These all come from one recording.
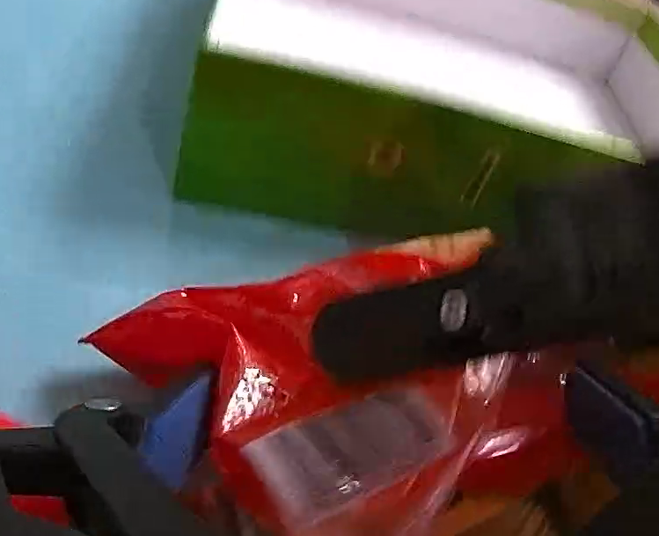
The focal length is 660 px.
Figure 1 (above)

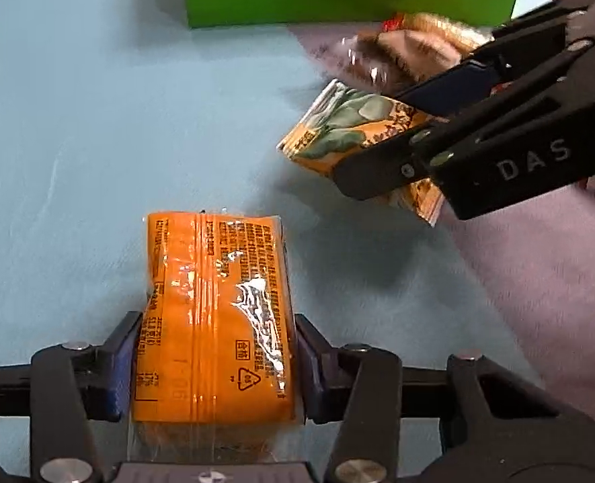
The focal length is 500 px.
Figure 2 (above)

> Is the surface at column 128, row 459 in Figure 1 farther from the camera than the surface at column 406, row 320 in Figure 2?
nope
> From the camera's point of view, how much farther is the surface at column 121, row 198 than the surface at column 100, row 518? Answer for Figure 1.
roughly 16 cm
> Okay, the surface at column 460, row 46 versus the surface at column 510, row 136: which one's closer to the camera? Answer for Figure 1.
the surface at column 510, row 136
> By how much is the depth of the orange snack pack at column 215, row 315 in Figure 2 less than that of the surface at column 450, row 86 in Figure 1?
22 cm
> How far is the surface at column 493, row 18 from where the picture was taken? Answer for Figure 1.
roughly 39 cm
